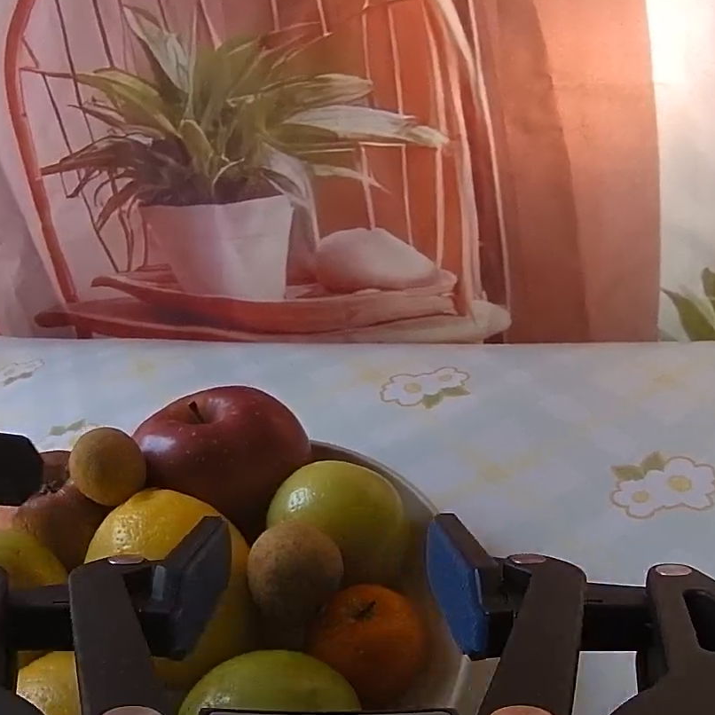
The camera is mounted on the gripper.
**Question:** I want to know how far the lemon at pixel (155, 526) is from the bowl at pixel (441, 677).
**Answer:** 9.2 centimetres

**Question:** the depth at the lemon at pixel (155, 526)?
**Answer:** 18.3 centimetres

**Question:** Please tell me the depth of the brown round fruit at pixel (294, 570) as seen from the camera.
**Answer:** 17.9 centimetres

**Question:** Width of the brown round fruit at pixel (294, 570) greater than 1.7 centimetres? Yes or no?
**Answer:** yes

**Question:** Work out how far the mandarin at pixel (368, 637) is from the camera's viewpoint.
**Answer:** 17.5 centimetres

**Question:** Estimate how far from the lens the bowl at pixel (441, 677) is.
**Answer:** 17.0 centimetres

